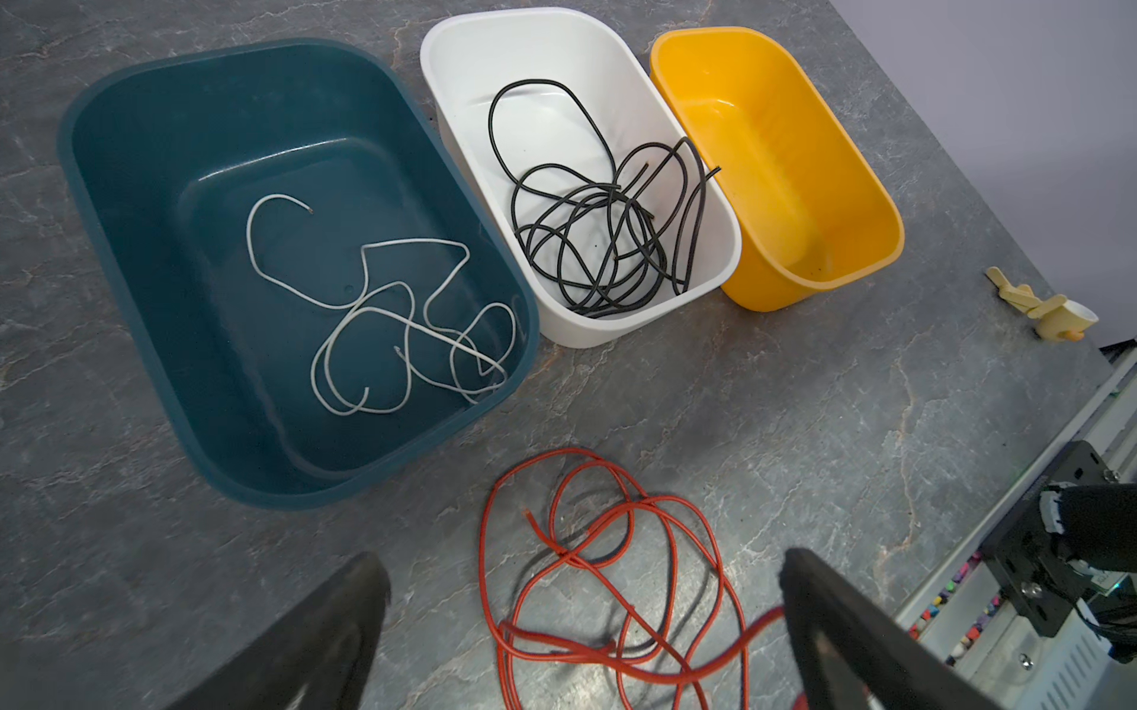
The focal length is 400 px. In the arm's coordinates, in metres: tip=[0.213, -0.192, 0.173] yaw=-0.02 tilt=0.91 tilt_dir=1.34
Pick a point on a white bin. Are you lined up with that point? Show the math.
White bin: at (492, 37)
Going straight down, the gripper lands at: (501, 554)
Error right in the picture ≈ -0.036 m
Error up in the picture ≈ 0.330 m
Picture right, in the arm's axes = (cos(yaw), sin(yaw)) = (cos(-0.02), sin(-0.02)) = (1.000, -0.020)
Picture up, in the arm's axes = (-sin(yaw), cos(yaw)) = (0.020, 1.000)
Move = error right × picture right + error up × picture up = -0.036 × (1.000, -0.020) + 0.330 × (0.020, 1.000) = (-0.029, 0.331) m
New position = tip + move = (0.213, -0.192) + (-0.029, 0.331) = (0.184, 0.139) m
Distance to move = √((-0.029)² + 0.331²) = 0.332 m
Lined up (within 0.02 m)? 0.332 ≥ 0.02, so no
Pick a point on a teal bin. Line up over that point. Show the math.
Teal bin: at (123, 184)
Going straight down, the gripper lands at: (501, 554)
Error right in the picture ≈ -0.215 m
Error up in the picture ≈ 0.172 m
Picture right, in the arm's axes = (cos(yaw), sin(yaw)) = (cos(-0.02), sin(-0.02)) = (1.000, -0.020)
Picture up, in the arm's axes = (-sin(yaw), cos(yaw)) = (0.020, 1.000)
Move = error right × picture right + error up × picture up = -0.215 × (1.000, -0.020) + 0.172 × (0.020, 1.000) = (-0.212, 0.176) m
New position = tip + move = (0.213, -0.192) + (-0.212, 0.176) = (0.001, -0.016) m
Distance to move = √((-0.212)² + 0.176²) = 0.276 m
Lined up before moving (within 0.02 m)? 0.276 ≥ 0.02, so no
